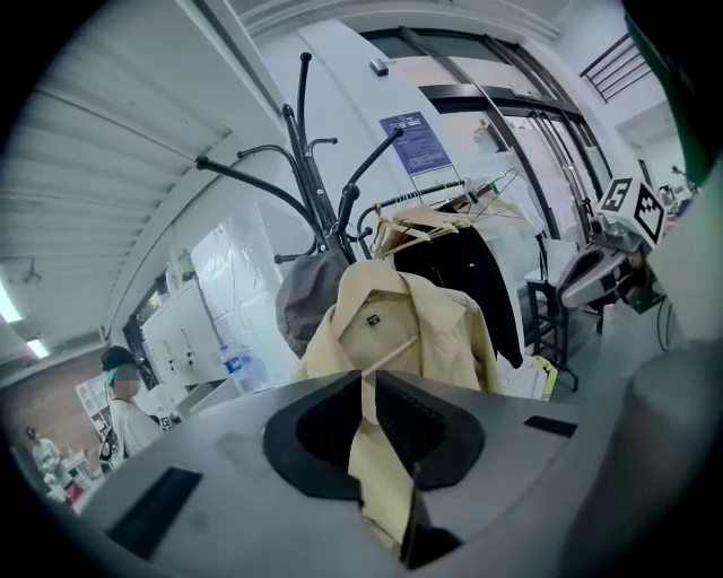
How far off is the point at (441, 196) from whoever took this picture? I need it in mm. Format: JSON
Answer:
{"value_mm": 862}
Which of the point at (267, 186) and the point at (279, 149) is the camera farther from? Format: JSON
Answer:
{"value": "point at (279, 149)"}
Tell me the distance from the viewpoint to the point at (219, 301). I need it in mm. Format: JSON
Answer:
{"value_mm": 572}
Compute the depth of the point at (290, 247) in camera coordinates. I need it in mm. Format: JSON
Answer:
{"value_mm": 639}
